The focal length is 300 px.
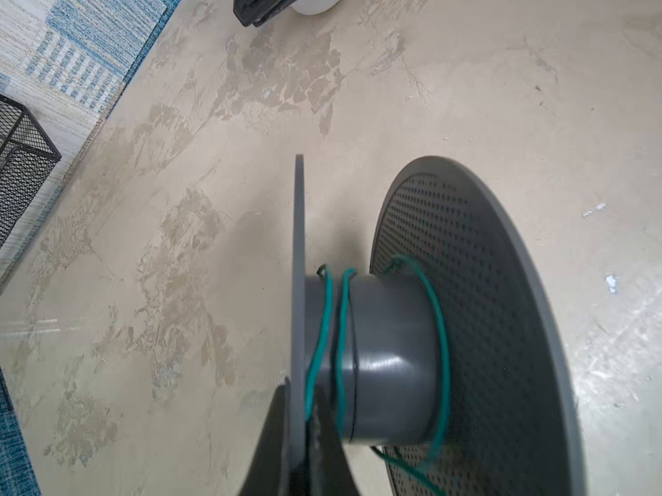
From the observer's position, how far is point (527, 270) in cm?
8.4

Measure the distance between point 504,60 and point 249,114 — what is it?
0.858 ft

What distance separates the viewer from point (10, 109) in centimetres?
34.9

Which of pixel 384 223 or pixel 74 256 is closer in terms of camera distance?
pixel 384 223

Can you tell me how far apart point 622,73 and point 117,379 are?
572 millimetres

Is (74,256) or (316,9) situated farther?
(74,256)

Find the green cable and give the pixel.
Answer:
(440,326)

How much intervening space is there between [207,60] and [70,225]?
1.048ft

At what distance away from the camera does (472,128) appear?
10.59 inches

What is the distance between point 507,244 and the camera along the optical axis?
90 millimetres

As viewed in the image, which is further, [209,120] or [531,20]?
[209,120]

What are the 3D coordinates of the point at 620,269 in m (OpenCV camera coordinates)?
(0.199, 0.013, 0.229)

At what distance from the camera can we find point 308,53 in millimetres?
331

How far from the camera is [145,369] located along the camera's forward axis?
1.130 ft

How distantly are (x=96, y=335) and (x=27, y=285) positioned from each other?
196mm

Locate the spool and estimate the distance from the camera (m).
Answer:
[392, 359], 0.124 m

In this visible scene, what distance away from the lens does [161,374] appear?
337mm

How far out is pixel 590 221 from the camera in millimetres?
237

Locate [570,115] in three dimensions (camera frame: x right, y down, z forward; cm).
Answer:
(18.6, -9.8, 24.9)
